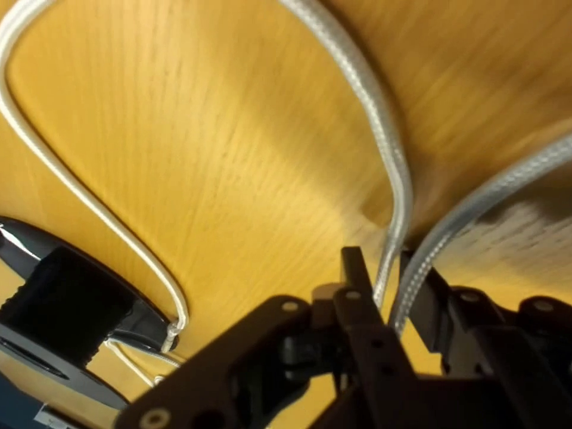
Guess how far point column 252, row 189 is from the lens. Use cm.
19.1 centimetres
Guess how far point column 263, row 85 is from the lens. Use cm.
14.6 centimetres
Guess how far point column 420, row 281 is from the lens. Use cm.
14.8 centimetres
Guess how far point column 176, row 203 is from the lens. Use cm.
22.8 centimetres
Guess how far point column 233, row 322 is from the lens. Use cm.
31.8 centimetres
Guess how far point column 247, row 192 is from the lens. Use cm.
19.5 centimetres
